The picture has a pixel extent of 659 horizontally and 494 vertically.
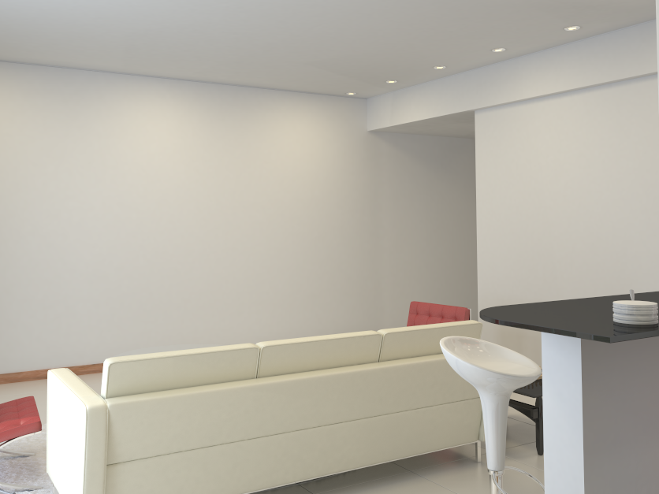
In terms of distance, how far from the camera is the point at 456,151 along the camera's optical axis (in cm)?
994

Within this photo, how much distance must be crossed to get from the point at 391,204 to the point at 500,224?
91.1 inches

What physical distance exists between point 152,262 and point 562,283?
4264 mm

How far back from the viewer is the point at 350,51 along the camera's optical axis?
6571mm

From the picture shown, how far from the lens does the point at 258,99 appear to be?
8.28 meters

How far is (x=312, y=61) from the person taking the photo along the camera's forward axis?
695cm

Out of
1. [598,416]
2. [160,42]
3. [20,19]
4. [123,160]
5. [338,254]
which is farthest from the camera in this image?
[338,254]

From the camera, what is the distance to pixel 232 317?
8195 millimetres

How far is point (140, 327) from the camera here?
25.0 feet

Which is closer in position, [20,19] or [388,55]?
[20,19]

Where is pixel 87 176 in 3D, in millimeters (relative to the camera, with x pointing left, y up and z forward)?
(2540, 737, 7280)

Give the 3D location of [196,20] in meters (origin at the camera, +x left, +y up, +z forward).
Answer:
(1.07, 1.83, 5.49)

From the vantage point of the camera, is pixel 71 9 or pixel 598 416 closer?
pixel 598 416

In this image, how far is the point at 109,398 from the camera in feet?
10.9

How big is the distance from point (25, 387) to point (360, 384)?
4220mm

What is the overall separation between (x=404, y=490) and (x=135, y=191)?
4681mm

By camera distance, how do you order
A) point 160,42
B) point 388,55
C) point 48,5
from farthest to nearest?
point 388,55
point 160,42
point 48,5

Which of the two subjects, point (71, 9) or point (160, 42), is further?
point (160, 42)

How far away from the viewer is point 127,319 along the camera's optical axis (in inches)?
297

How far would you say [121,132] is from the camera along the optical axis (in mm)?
7445

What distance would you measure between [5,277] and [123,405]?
14.1 feet

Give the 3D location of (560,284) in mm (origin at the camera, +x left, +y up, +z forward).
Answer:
(-2177, -344, 6635)

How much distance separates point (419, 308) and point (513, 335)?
128 cm
